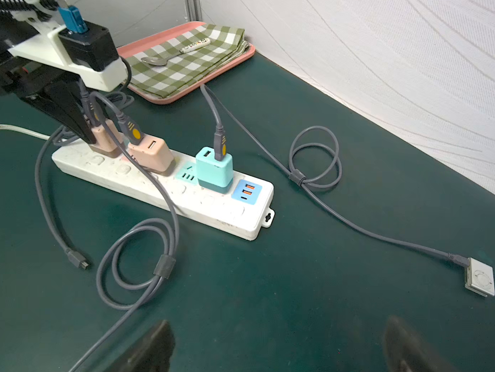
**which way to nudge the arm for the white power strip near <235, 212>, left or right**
left

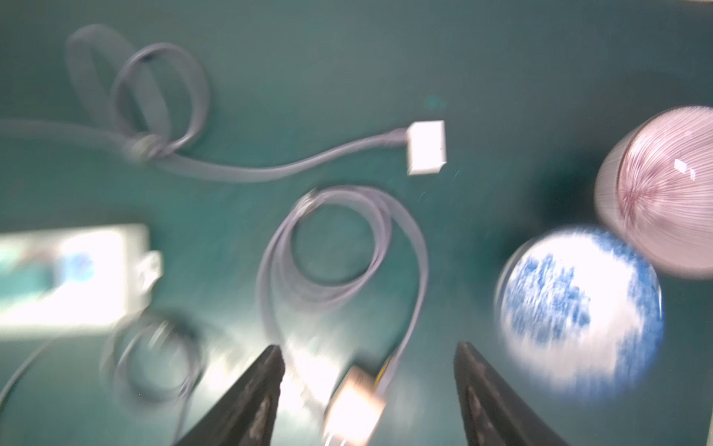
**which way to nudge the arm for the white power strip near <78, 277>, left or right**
left

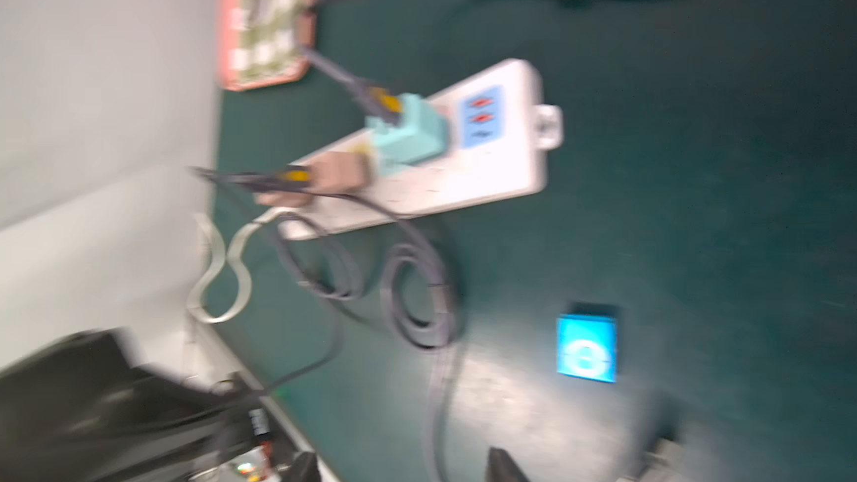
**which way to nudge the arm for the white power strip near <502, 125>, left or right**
right

